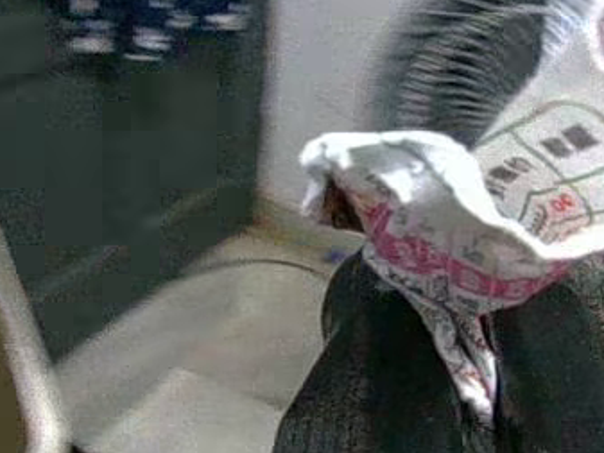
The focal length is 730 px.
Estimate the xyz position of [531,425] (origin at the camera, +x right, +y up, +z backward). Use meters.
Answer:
(0.020, -0.017, -0.061)

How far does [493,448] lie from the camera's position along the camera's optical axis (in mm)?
63

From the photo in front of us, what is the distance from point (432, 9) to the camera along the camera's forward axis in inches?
21.23

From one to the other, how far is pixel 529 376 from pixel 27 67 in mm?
995

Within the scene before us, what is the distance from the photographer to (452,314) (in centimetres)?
6.7

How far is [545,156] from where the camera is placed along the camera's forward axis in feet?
0.204

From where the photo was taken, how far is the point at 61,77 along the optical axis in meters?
1.012

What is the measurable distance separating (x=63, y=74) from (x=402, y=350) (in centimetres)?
102.4

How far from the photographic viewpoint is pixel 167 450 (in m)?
1.052

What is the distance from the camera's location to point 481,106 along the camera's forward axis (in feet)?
1.786

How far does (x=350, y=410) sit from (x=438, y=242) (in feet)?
0.053

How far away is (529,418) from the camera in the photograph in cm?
6.1

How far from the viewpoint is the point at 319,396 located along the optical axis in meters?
0.065

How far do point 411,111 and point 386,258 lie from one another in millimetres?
519

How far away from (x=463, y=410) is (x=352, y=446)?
0.036ft

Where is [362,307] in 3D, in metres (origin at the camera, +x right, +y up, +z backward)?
(0.006, -0.008, -0.071)

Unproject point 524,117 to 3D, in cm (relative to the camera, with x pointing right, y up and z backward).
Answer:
(2.0, 1.0, -6.4)
